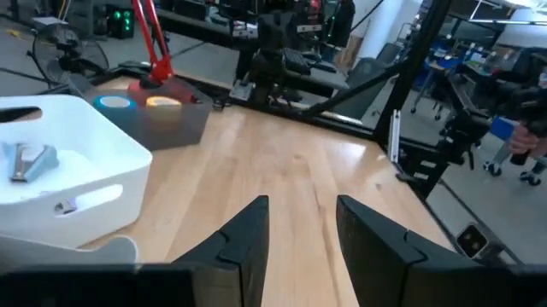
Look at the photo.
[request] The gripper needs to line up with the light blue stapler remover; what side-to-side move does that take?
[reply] 298 millimetres to the left.
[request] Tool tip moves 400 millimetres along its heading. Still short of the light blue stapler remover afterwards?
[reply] Nope.
